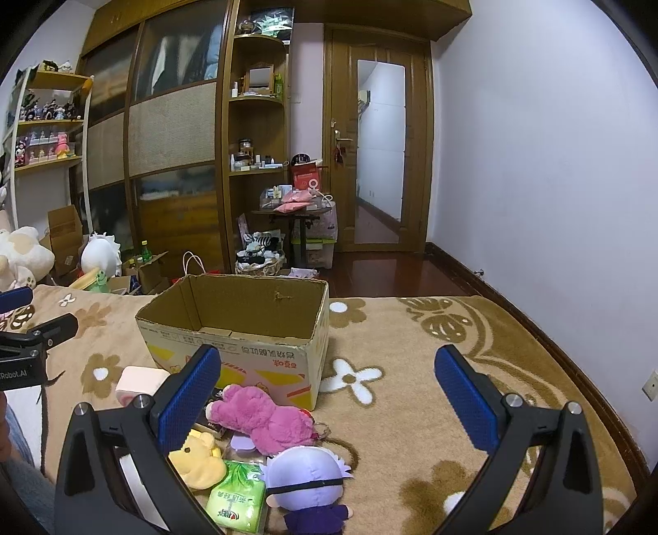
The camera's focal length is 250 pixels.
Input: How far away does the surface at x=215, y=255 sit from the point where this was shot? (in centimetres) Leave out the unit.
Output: 147.4
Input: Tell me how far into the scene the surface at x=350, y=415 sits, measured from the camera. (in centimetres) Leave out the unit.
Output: 27.0
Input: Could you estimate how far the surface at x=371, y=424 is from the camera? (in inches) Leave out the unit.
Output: 10.1
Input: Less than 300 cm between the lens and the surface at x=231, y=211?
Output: Yes
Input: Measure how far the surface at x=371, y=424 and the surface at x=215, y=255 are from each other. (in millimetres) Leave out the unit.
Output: 1459
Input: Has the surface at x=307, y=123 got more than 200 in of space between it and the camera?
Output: No
